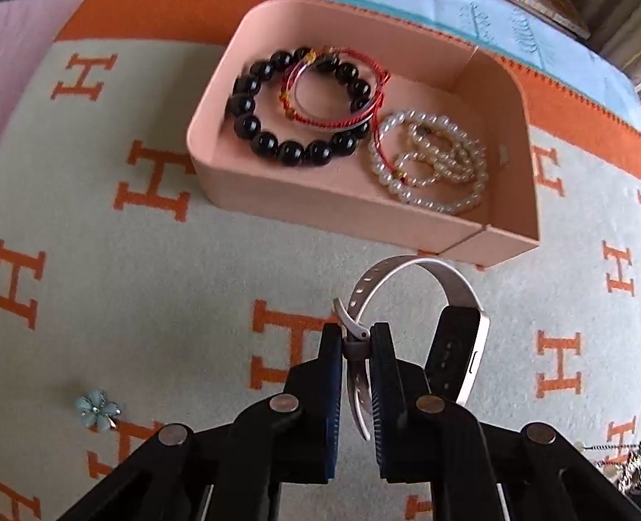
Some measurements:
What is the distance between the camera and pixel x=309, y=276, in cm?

18

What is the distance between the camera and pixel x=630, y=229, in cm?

23

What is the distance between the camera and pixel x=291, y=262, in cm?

18

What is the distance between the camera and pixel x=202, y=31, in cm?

21

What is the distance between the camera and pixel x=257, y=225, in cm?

18

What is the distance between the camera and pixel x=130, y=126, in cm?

18

